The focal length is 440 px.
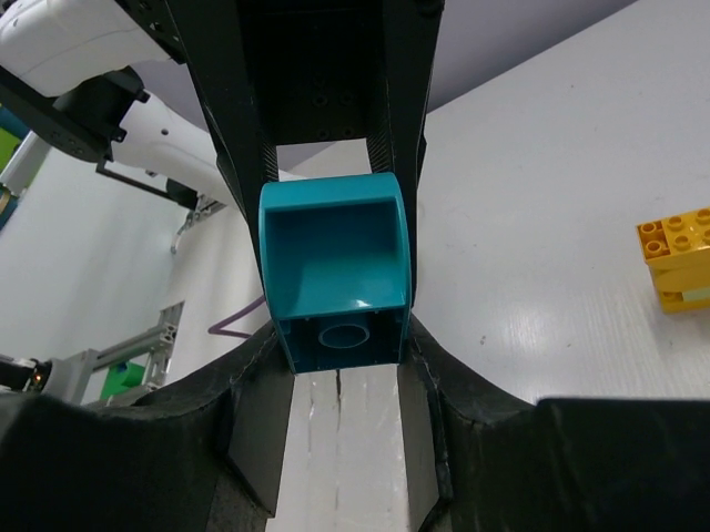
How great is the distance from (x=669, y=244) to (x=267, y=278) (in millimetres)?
298

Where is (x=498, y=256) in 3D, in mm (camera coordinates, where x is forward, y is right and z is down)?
(485, 150, -8)

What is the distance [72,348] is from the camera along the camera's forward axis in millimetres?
2110

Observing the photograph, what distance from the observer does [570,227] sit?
44.8 cm

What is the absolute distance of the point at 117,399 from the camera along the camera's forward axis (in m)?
0.840

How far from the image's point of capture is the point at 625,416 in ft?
0.108

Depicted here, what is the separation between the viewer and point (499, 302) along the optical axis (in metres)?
0.458

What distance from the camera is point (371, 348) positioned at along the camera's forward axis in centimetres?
13.2

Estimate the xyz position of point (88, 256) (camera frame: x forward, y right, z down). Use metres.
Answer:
(2.244, -1.434, -0.038)

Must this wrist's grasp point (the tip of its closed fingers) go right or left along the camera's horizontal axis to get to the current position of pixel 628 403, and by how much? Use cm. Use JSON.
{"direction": "right", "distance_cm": 2.6}

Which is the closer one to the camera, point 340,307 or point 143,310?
point 340,307

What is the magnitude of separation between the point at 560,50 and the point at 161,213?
2.493 metres

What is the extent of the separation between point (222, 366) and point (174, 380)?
77.1 centimetres

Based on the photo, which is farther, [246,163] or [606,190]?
[606,190]

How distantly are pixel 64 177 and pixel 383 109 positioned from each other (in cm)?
263.7

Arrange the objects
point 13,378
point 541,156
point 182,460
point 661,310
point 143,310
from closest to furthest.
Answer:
point 182,460, point 661,310, point 541,156, point 13,378, point 143,310

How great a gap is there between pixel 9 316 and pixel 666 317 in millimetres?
2453

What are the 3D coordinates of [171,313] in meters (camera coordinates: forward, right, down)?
(0.905, -0.402, 0.103)

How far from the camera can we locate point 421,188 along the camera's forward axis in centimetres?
61.6

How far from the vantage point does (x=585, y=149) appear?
0.482 metres

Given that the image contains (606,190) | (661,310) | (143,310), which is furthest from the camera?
(143,310)

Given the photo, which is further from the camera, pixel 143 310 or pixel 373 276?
pixel 143 310

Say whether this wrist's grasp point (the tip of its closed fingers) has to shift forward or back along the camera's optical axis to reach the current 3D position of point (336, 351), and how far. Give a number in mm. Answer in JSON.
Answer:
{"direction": "back", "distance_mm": 19}

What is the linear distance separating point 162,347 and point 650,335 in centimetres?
79.9

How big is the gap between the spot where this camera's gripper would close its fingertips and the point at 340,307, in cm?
4.9

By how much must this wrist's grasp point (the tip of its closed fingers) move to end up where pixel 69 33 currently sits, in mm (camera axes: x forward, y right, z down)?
(146, -197, -176)

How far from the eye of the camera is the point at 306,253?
102 millimetres
